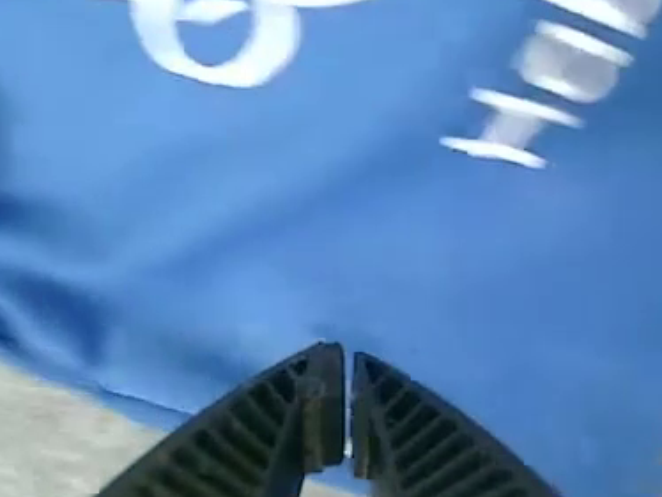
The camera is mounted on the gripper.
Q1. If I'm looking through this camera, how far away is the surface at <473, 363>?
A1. ~0.206 meters.

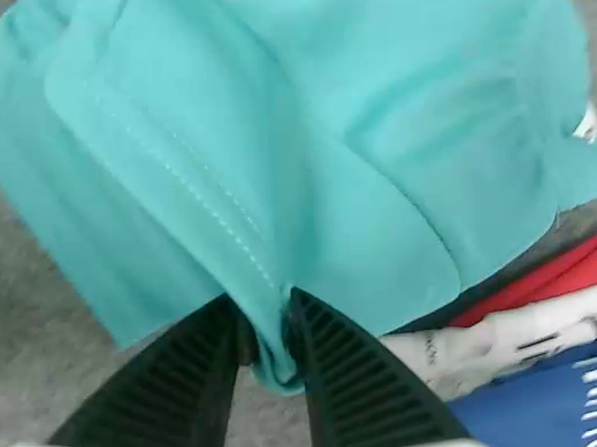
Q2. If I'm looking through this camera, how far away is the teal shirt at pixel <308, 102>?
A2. ~0.171 meters.

